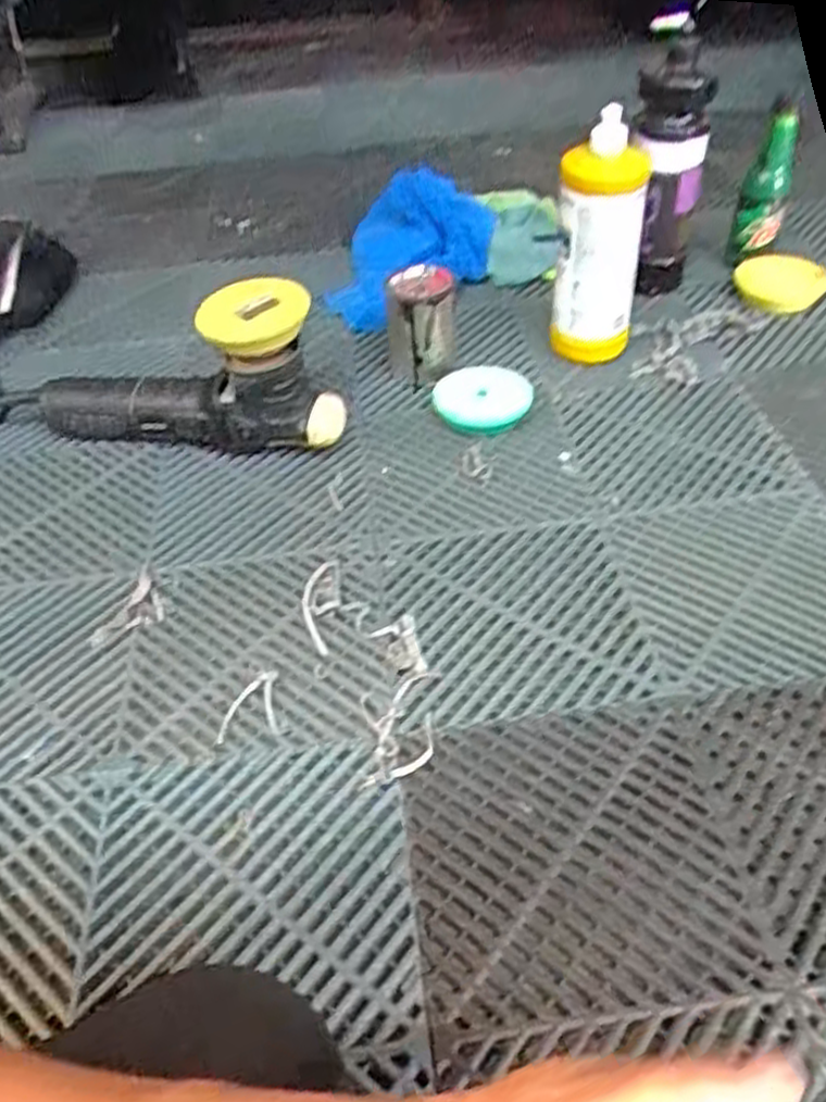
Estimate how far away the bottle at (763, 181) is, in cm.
100.8
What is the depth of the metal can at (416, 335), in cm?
91.6
